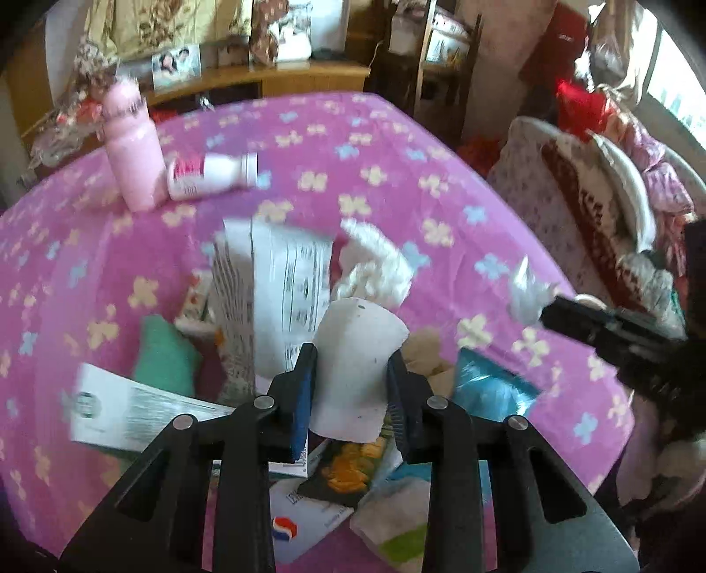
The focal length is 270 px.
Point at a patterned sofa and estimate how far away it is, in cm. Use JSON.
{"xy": [574, 212], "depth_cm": 58.3}
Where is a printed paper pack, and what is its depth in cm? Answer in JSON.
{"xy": [274, 282], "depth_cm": 15.0}
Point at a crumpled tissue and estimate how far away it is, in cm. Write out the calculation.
Pixel: (375, 265)
Edge pixels: (339, 258), (412, 270)
Size in the image = √((412 - 339)² + (270 - 258)²) = 74 px
Real size ≈ 6.3 cm
Depth = focal length · real size / size in the image = 270 · 6.3 / 74 = 23.0 cm
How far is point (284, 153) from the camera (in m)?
0.354
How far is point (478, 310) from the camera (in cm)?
23.6
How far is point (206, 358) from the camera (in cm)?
17.7
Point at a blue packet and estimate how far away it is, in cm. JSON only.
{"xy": [490, 388], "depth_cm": 16.5}
